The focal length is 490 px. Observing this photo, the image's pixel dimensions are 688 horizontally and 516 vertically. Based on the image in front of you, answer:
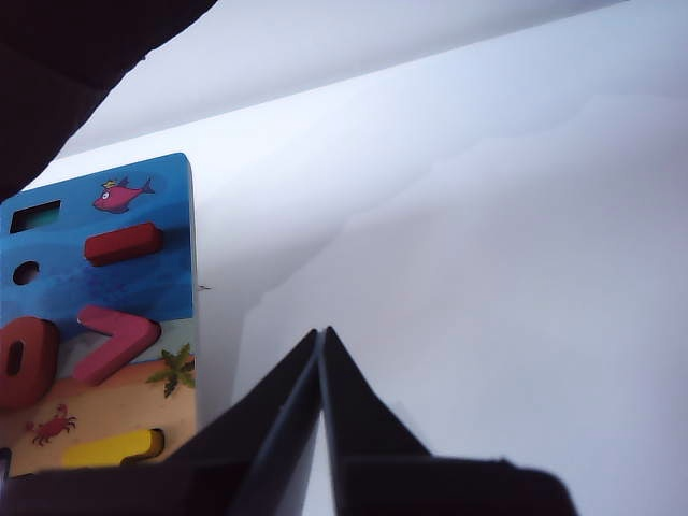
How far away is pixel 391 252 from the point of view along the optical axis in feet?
1.014

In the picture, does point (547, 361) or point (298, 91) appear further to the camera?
point (298, 91)

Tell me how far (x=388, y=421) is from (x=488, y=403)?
15.5cm

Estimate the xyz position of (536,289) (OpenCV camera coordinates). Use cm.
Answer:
(10.0, 1.8, 26.2)

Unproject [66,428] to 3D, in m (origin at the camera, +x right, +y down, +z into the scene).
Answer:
(-0.121, 0.073, 0.209)

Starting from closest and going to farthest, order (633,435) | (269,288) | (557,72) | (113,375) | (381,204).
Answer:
1. (633,435)
2. (113,375)
3. (269,288)
4. (381,204)
5. (557,72)

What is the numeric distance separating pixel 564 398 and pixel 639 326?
0.185 feet

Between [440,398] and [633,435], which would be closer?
[633,435]

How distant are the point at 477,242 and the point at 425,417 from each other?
0.124 meters

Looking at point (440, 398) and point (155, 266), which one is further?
point (155, 266)

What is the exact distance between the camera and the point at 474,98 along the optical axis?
45.1 cm

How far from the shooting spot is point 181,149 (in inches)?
19.85

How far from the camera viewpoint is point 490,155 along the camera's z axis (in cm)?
37.4

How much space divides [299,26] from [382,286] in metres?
0.348

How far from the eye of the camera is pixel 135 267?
0.252 meters

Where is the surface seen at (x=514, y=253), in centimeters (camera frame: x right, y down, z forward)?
(9.6, -0.2, 28.6)

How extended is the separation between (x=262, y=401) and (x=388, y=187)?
0.976ft

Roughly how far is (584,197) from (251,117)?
35.6 centimetres

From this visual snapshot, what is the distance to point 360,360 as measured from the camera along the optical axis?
0.816 ft

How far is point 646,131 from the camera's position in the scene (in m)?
0.356

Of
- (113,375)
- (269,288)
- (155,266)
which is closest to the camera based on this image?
(113,375)

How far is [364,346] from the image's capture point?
0.255 m

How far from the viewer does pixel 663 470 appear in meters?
0.180
